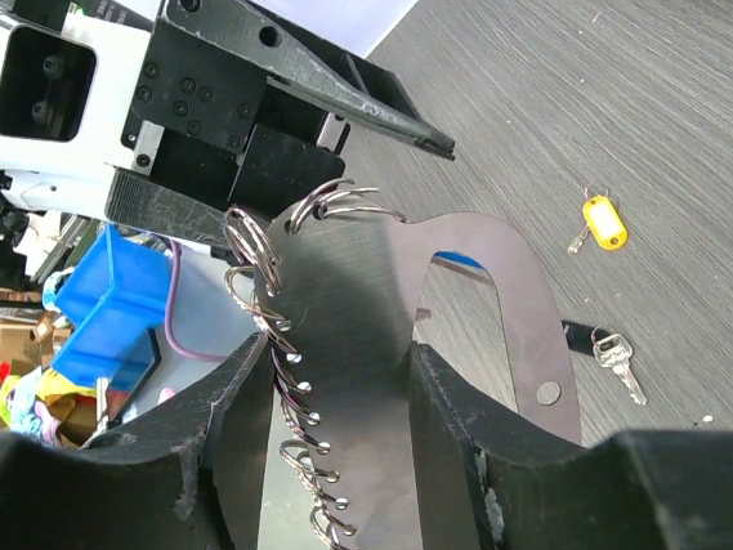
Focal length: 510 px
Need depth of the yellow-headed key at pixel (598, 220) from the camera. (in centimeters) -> 40.8 centimeters.
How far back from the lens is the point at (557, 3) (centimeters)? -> 51.2 centimeters.
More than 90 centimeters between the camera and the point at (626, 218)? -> No.
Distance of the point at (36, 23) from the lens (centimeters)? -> 18.0 centimeters.
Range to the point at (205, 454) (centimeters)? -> 6.6 centimeters.
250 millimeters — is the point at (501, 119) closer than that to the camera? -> No.
